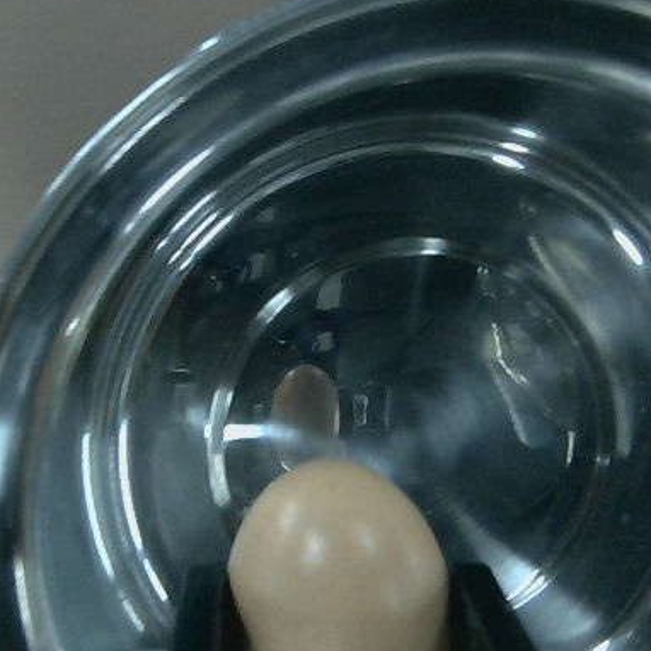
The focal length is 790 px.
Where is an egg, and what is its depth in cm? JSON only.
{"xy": [336, 566], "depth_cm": 14.3}
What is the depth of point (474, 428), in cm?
26.2
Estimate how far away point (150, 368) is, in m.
0.240
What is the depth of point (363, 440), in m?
0.261
